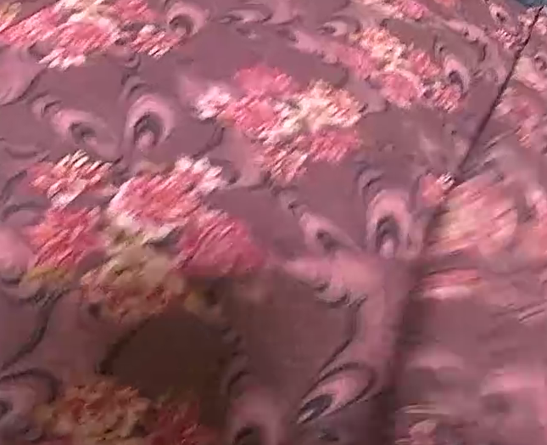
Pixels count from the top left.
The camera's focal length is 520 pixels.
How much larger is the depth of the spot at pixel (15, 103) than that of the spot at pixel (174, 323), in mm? 24 mm.
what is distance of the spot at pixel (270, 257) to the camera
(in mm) 169 mm.
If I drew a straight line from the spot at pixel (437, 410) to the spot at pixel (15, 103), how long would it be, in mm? 182 mm.
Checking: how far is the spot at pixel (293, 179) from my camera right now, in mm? 188 mm.
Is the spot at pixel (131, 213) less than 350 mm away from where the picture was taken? Yes.
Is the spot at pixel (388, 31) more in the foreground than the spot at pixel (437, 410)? No.
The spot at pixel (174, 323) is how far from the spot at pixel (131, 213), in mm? 38 mm.
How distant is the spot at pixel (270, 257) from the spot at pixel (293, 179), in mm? 34 mm.
